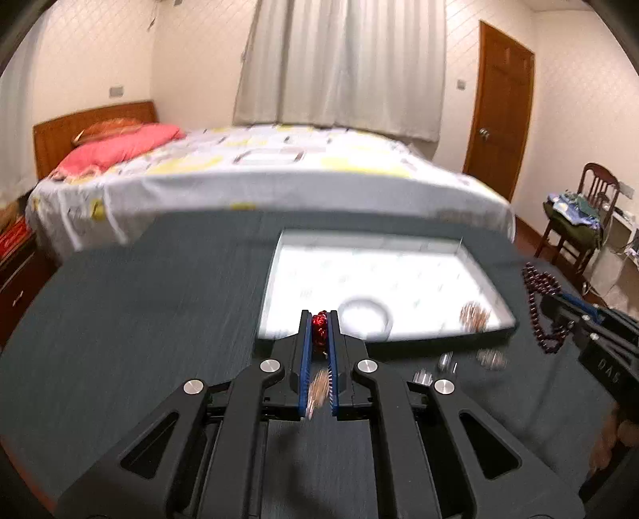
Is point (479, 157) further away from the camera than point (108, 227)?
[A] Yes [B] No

A

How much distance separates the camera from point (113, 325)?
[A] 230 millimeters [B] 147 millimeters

A

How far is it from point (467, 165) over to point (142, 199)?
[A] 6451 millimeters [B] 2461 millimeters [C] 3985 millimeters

B

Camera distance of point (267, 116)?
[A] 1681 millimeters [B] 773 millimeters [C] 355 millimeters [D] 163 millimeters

A

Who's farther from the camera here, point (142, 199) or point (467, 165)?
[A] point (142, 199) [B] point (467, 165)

B

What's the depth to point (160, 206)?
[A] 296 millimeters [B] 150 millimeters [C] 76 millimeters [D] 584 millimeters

D

